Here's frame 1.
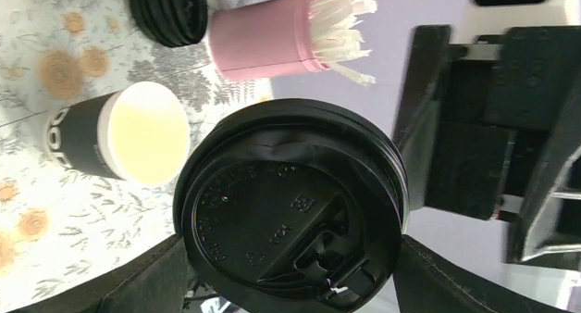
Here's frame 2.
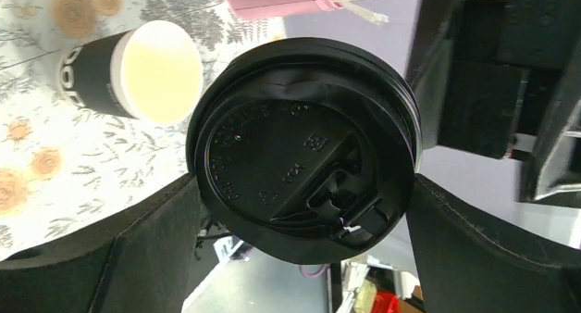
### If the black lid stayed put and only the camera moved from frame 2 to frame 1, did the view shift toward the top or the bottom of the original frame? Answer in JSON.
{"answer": "the top"}

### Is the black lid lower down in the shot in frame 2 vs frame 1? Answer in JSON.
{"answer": "no"}

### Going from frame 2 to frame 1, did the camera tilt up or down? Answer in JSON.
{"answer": "up"}

